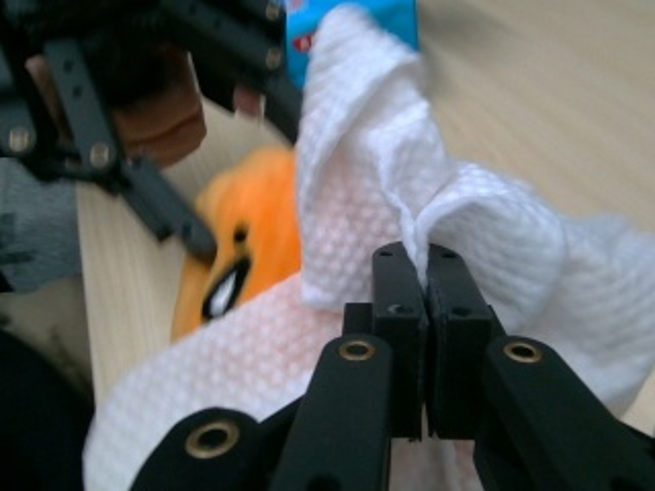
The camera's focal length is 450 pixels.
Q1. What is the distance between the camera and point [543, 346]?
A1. Approximately 67 millimetres.

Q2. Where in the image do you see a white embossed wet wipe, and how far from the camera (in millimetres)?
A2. [490, 230], 96 millimetres

